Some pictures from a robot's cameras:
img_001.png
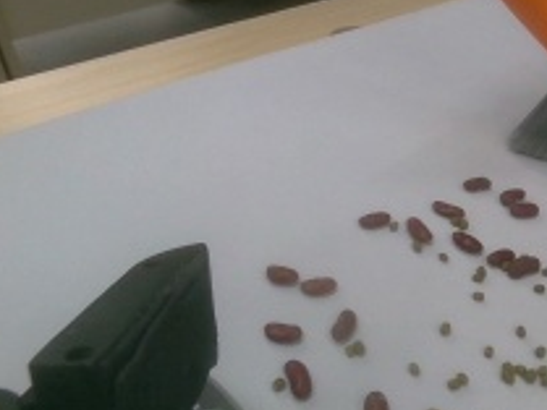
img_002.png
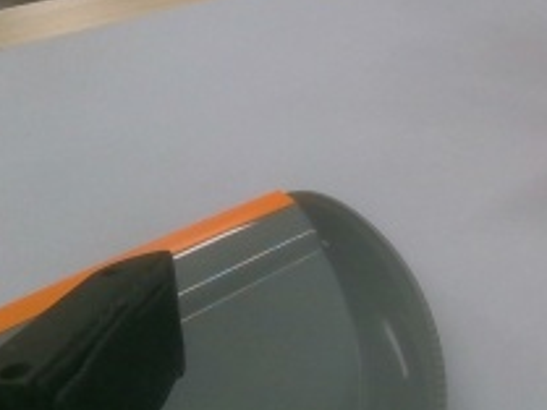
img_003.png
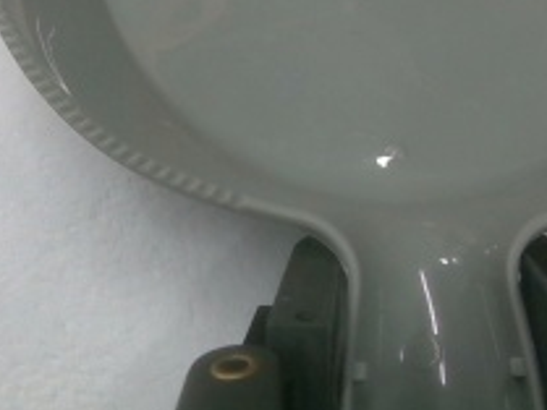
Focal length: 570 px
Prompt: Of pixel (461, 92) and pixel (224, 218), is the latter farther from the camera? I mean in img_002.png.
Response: No.

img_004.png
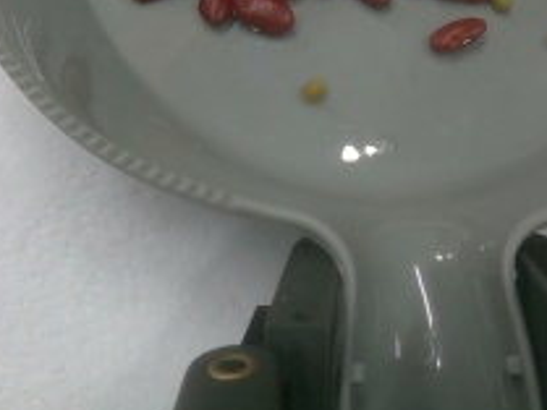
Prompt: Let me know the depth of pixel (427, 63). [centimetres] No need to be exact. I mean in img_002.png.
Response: 33 cm.

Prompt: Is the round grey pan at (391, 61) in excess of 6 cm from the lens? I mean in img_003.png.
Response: Yes.

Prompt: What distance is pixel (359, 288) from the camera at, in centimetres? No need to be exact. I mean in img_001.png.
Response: 25 cm.

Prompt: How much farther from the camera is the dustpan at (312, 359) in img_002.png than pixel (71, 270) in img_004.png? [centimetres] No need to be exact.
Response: 6 cm.

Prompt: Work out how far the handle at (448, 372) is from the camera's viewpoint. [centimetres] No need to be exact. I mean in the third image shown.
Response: 8 cm.

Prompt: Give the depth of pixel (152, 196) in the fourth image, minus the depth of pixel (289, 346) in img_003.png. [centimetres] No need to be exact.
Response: 5 cm.

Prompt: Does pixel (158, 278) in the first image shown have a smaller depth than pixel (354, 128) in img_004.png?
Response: Yes.

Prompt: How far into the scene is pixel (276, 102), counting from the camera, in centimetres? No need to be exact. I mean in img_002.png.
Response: 31 cm.

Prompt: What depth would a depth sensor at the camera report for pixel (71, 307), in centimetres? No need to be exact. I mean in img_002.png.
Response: 8 cm.

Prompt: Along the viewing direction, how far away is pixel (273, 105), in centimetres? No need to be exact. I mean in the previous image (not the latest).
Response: 13 cm.

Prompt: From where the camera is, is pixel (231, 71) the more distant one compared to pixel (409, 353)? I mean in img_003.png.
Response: Yes.

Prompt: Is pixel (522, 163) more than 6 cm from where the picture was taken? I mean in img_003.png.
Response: Yes.

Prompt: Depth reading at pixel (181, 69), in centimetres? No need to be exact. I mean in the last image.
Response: 13 cm.

